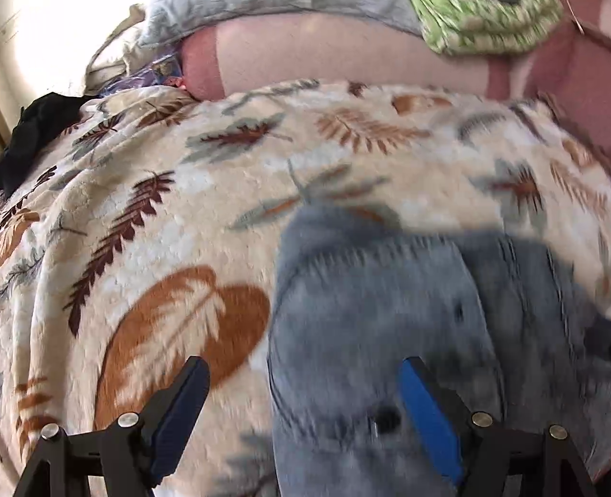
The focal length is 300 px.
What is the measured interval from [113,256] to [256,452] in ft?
0.745

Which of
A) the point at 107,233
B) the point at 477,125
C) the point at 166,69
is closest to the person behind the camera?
the point at 107,233

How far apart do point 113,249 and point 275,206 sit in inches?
6.82

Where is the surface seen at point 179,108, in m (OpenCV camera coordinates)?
(-0.251, -0.290, 0.509)

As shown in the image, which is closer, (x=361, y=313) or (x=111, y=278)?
(x=361, y=313)

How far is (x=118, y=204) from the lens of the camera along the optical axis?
0.302 metres

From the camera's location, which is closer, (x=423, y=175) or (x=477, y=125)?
(x=423, y=175)

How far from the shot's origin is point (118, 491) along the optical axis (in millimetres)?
37

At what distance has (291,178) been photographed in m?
0.314

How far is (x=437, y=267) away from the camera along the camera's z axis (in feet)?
0.499

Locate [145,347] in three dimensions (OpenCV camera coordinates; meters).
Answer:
(-0.116, 0.069, 0.180)

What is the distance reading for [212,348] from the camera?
180 mm

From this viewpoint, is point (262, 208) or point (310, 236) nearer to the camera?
point (310, 236)

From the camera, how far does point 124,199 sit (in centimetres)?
30.9

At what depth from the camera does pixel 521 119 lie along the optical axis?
48.5 cm

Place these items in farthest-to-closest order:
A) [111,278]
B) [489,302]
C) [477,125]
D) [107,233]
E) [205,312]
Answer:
[477,125], [107,233], [111,278], [205,312], [489,302]

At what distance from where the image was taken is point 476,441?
5.6 cm

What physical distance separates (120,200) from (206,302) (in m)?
0.210

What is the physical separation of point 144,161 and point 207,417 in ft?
1.202

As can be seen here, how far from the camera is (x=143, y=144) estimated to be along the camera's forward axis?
398 mm

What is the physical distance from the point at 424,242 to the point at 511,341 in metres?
0.077

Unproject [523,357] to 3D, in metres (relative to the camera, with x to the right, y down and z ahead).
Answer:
(0.119, 0.055, 0.119)

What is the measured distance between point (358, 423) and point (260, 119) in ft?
1.413
